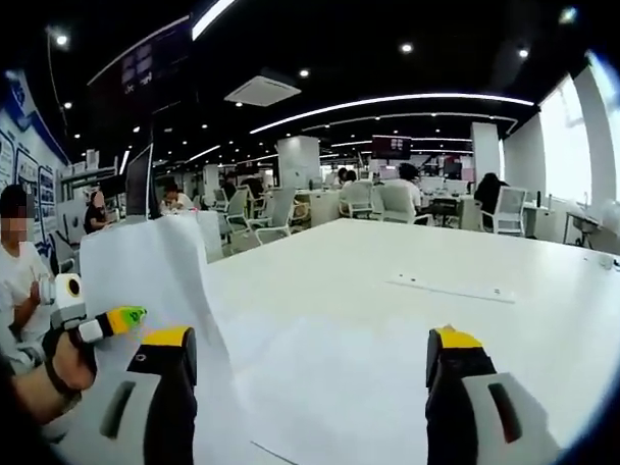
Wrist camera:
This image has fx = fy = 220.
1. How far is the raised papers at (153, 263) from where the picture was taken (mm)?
The depth is 198 millimeters.
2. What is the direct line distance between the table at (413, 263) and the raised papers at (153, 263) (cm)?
Close to 54.2 centimeters.
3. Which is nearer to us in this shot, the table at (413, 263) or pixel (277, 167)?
I'd say the table at (413, 263).
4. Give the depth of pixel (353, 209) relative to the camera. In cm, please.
362.8 centimeters from the camera.
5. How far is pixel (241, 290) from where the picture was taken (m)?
Close to 0.428 meters.
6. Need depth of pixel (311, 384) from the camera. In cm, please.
19.6 centimeters or so.
